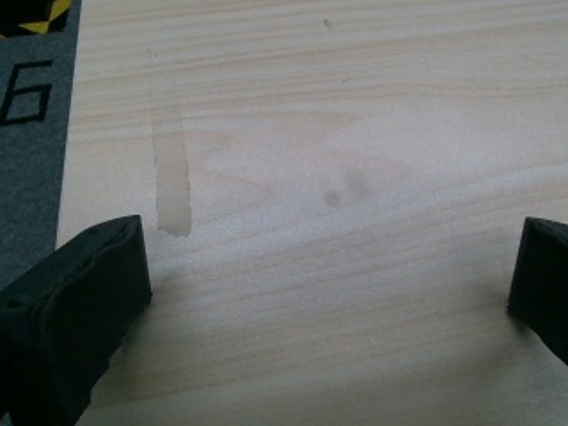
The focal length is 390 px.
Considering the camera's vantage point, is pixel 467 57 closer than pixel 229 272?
No

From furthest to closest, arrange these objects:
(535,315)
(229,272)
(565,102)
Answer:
(565,102), (229,272), (535,315)

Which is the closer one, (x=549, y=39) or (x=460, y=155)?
(x=460, y=155)

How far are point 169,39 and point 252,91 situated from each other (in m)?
0.041

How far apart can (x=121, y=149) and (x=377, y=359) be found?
94 millimetres

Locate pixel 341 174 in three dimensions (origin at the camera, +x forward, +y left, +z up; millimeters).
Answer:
(112, -17, 11)

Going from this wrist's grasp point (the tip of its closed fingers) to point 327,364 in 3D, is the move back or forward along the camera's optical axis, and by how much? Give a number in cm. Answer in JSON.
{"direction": "back", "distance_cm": 2.5}

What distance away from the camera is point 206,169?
114 mm

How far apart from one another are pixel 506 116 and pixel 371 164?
0.048 m

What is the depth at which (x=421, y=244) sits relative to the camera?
0.102m

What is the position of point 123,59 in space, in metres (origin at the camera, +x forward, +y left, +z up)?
(0.137, 0.057, 0.054)

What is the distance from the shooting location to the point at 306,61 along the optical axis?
134 millimetres

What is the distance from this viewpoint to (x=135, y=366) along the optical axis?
0.090 m

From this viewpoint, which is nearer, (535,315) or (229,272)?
(535,315)

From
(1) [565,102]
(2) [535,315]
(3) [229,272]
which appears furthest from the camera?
(1) [565,102]

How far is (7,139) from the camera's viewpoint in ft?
2.564

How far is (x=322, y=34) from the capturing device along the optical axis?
0.140 metres

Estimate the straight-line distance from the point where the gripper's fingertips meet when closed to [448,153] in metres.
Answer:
0.045

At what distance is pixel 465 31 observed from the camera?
0.455 ft

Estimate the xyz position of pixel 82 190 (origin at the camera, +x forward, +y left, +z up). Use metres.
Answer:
(0.112, 0.058, 0.006)

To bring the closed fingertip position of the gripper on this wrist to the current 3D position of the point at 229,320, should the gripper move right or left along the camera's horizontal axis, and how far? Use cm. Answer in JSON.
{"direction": "left", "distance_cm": 2.6}

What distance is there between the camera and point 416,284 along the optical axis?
0.096 meters

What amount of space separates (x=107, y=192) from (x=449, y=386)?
103 millimetres

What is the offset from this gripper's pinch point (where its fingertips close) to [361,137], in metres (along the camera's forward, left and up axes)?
(0.005, -0.011, 0.031)

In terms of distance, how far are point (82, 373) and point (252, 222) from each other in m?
0.054

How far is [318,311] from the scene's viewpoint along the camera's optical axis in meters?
0.094

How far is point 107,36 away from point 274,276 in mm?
111
